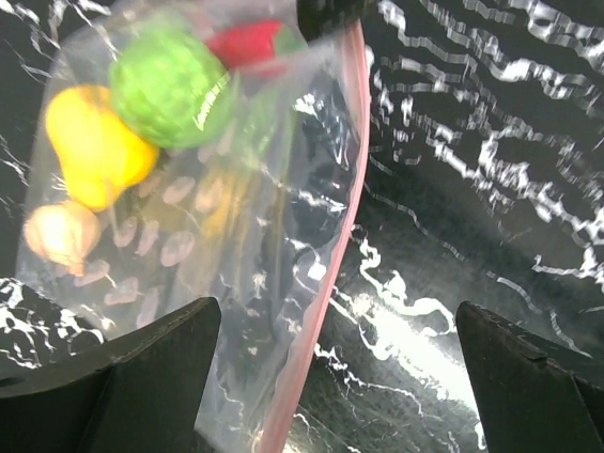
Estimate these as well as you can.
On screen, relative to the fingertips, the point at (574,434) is lower.
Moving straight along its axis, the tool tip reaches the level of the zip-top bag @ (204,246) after 14 cm.
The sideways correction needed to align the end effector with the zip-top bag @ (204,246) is 11 cm to the left.
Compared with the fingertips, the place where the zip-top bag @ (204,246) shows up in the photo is higher.
